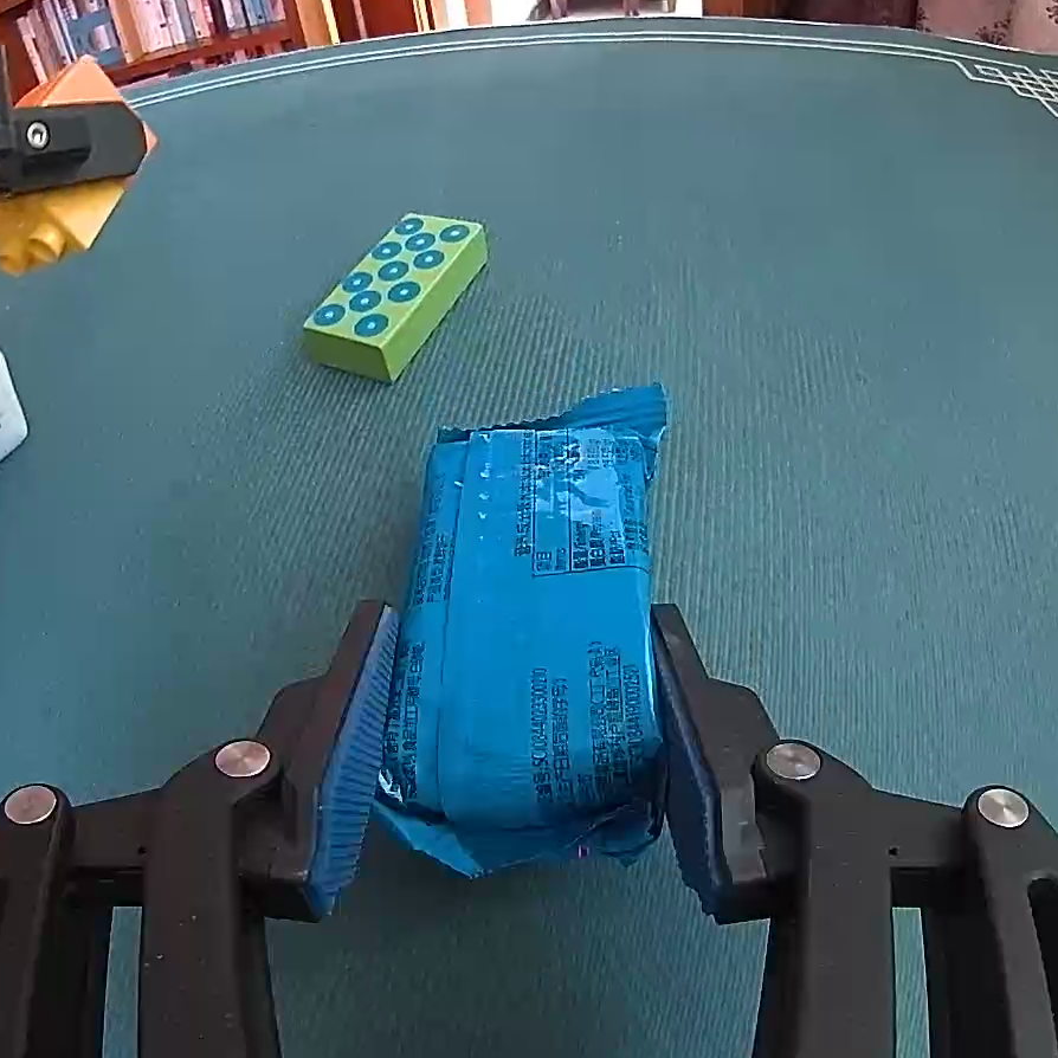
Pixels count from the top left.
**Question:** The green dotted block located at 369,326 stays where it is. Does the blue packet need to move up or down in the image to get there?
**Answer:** up

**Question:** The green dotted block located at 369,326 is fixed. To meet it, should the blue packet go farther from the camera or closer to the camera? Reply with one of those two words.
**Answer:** farther

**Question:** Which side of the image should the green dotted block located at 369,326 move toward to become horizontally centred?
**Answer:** right

